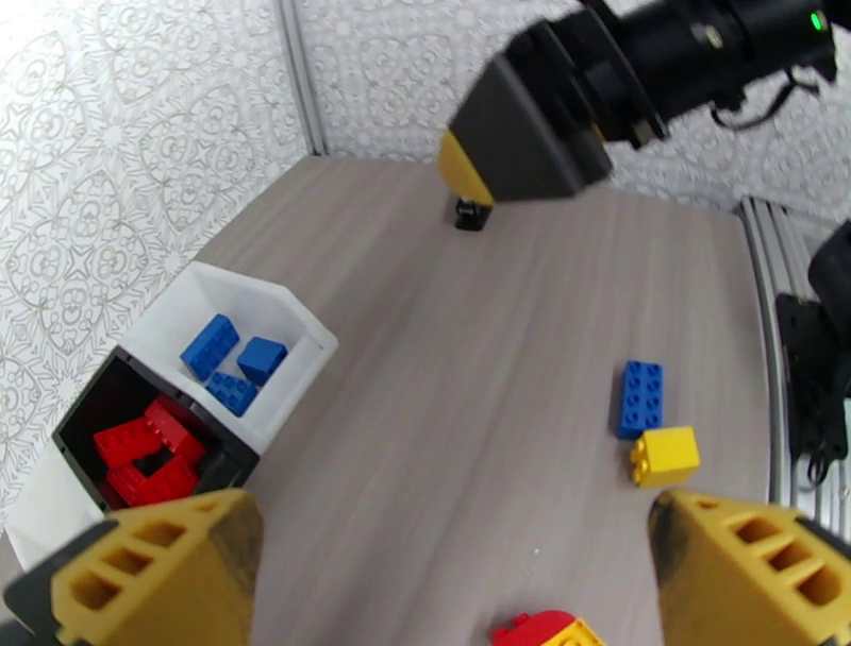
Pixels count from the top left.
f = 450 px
<question>Align with the yellow brick at column 666, row 456: left or right?</question>
<answer>right</answer>
<question>What is the projected distance from the fingertips to the yellow brick at column 666, row 456 along the approach direction (mm)?</question>
<answer>127</answer>
<question>Side offset from my fingertips to the loose blue brick at column 639, row 400 (mm)? Positive means right.</question>
<answer>142</answer>
<question>If we only count the gripper's forward direction, how far is the loose blue brick at column 639, row 400 from the fingertips (mm)?</question>
<answer>181</answer>
